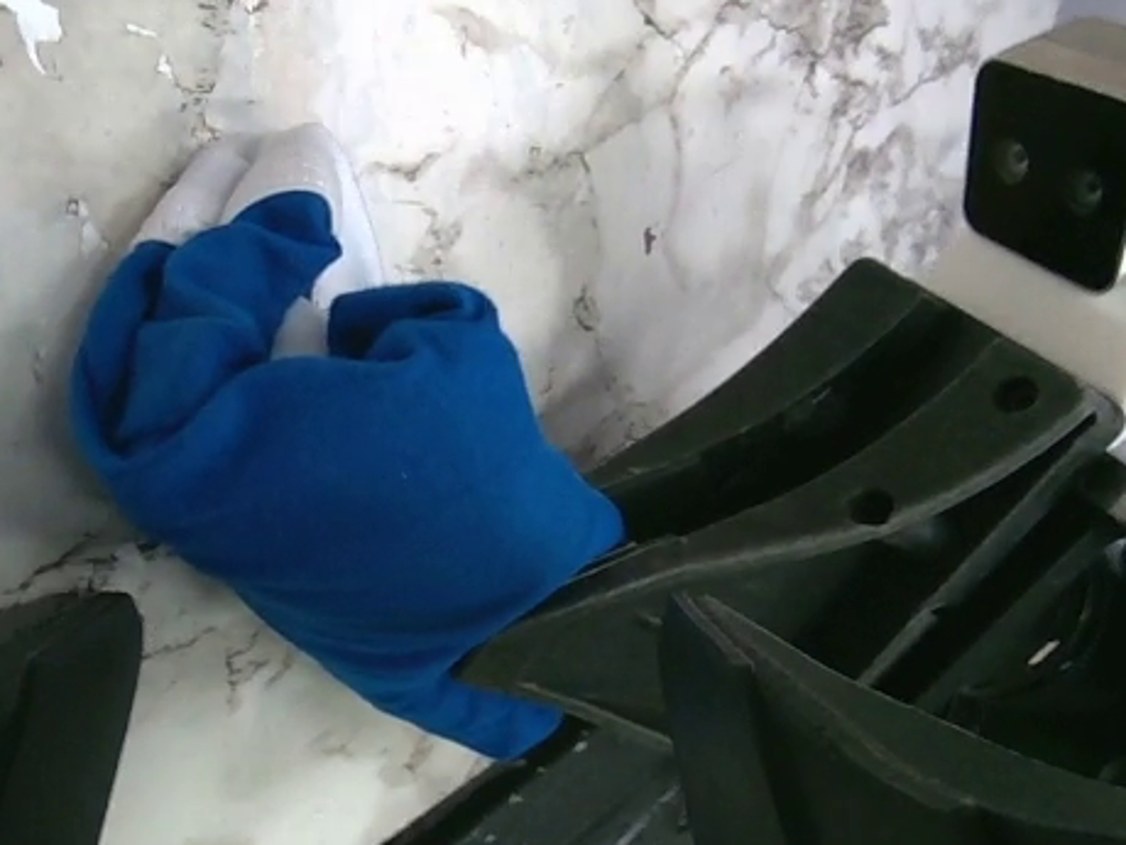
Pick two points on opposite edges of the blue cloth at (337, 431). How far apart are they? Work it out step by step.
True span ≈ 8.3 cm
Opposite edges: (120, 267), (550, 592)
Span in the image = √((550 - 120)² + (592 - 267)²) = 539 px
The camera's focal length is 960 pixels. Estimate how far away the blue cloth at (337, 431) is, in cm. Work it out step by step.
Distance = focal length × true span / span in the image = 960 × 8.3 / 539 = 14.8 cm
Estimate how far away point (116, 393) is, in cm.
13.0
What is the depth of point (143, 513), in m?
0.13
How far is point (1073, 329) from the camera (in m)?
0.19
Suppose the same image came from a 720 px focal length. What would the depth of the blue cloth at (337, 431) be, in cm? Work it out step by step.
Distance = focal length × true span / span in the image = 720 × 8.3 / 539 = 11.1 cm
